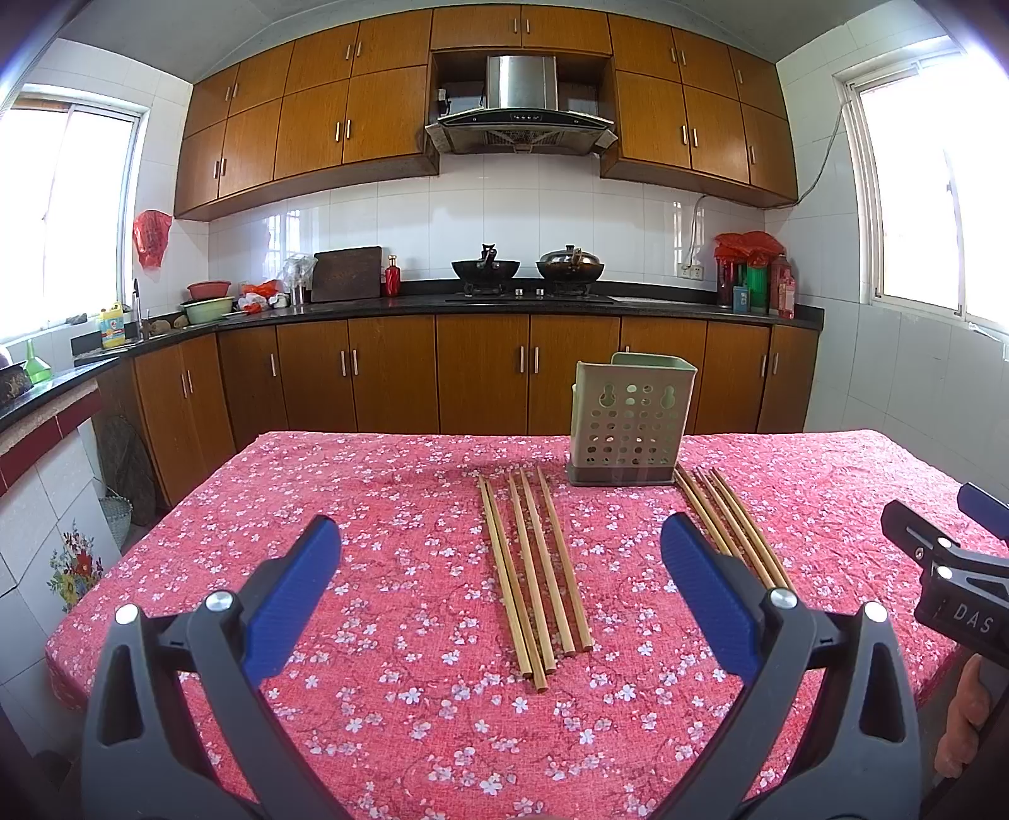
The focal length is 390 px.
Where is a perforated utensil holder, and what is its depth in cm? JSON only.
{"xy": [629, 408], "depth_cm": 39.2}
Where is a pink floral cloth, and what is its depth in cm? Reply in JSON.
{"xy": [401, 696], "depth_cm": 17.7}
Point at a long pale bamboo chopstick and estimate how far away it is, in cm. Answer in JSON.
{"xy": [586, 641], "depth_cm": 21.6}
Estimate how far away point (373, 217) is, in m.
1.866
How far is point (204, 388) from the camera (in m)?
1.427
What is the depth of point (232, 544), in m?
0.286
